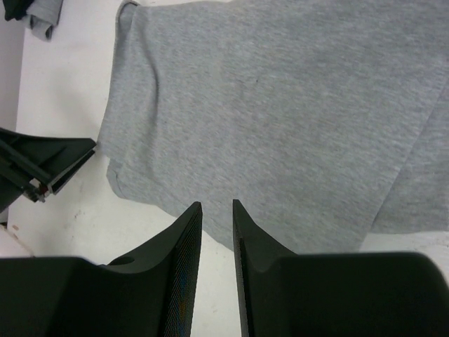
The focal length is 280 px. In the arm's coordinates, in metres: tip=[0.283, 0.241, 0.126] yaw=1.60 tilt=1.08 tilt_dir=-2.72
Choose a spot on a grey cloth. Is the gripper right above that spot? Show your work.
Grey cloth: pixel (303, 110)
Where the gripper would land: (292, 201)
Offset right in the image ≈ 0.014 m
Offset up in the image ≈ 0.076 m
Image right, in the arm's axes = (cos(yaw), sin(yaw)) = (cos(1.60), sin(1.60)) = (-0.029, 1.000)
Image up, in the arm's axes = (-sin(yaw), cos(yaw)) = (-1.000, -0.029)
Move = offset right × image right + offset up × image up = 0.014 × (-0.029, 1.000) + 0.076 × (-1.000, -0.029) = (-0.076, 0.012) m
Target = tip + move = (0.283, 0.241) + (-0.076, 0.012) = (0.207, 0.253) m
Distance to move = √((-0.076)² + 0.012²) = 0.077 m
Lined up (within 0.02 m)? 0.077 ≥ 0.02, so no
